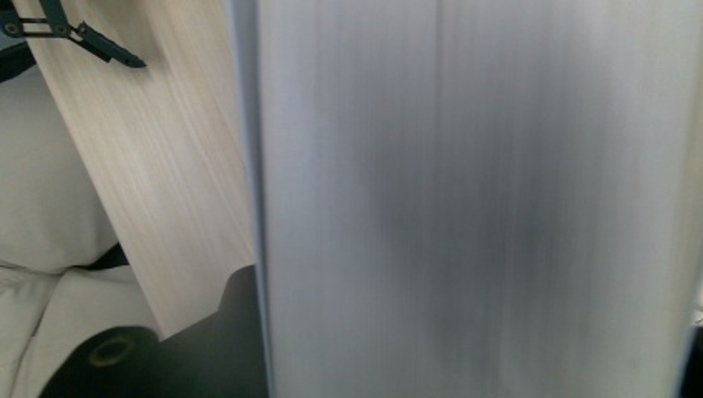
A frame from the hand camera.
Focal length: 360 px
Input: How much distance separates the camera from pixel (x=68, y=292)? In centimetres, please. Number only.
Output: 36.8
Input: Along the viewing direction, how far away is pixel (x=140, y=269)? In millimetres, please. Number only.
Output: 269
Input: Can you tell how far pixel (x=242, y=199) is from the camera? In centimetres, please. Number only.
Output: 27.0
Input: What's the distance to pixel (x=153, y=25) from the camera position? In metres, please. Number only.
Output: 0.264
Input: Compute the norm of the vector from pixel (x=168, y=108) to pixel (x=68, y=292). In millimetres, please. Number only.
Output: 247
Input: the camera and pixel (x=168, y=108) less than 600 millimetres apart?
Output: Yep.
